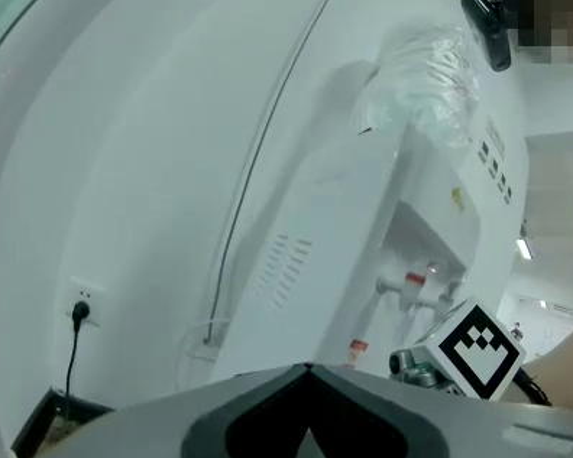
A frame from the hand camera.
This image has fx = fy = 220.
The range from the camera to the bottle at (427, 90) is 12.6 inches.
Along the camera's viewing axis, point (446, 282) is 12.5 inches out.
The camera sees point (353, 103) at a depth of 21.8 inches.
